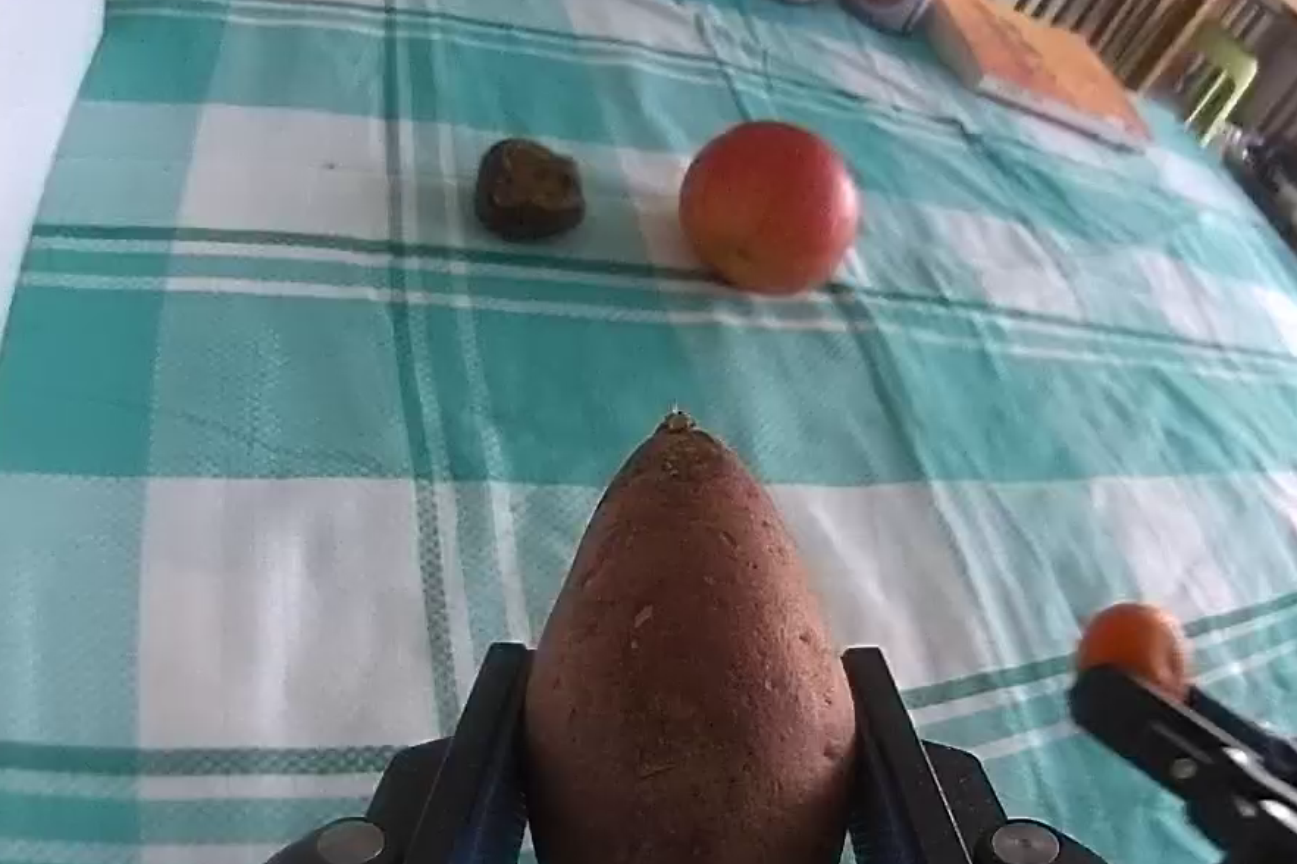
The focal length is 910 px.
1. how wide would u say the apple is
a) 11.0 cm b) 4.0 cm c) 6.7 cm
c
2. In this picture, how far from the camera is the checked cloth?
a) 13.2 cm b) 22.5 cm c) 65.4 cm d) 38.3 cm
d
